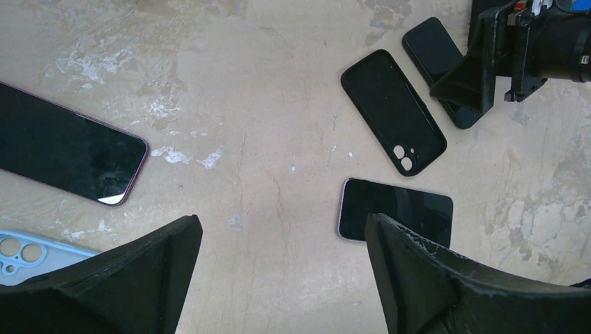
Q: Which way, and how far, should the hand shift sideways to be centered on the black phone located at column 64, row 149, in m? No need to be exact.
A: 0.21 meters to the left
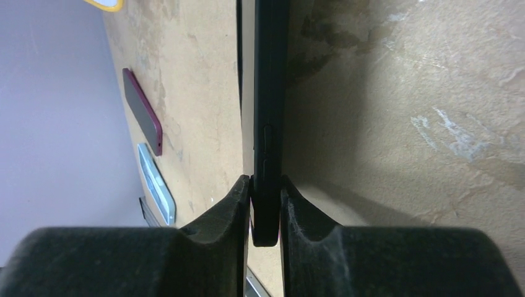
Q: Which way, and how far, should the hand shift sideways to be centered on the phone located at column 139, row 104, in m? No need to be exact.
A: 0.19 meters to the left
